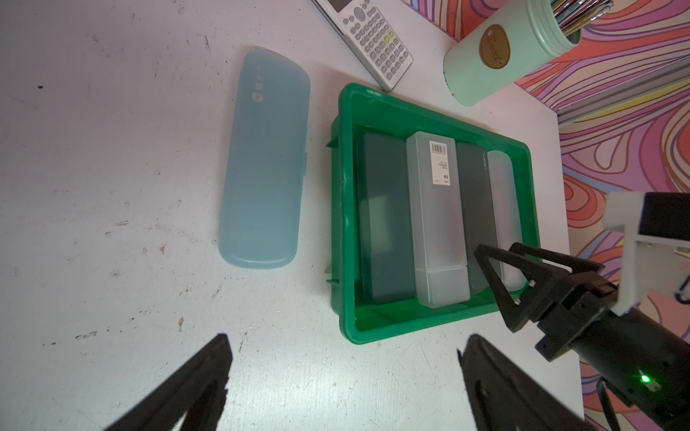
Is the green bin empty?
No, there are several cases in it.

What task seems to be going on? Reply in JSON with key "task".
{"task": "sorting pencil cases into a green bin"}

Does the camera see pixel <273, 37> at a greater distance than pixel <71, 91>? Reply YES or NO.
YES

Pixel <336, 412> or pixel <234, 325>: which one is farther away from the camera?
pixel <336, 412>

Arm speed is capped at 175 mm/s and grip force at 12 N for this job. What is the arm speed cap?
175 mm/s

Could you check if pixel <225, 194> is closer to the camera than 0.1 m? Reply YES or NO.
NO

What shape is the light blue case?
It is a long rectangle with rounded corners.

Which is nearer in depth, pixel <521, 112> or the whole storage box located at <343, 223>?
whole storage box located at <343, 223>

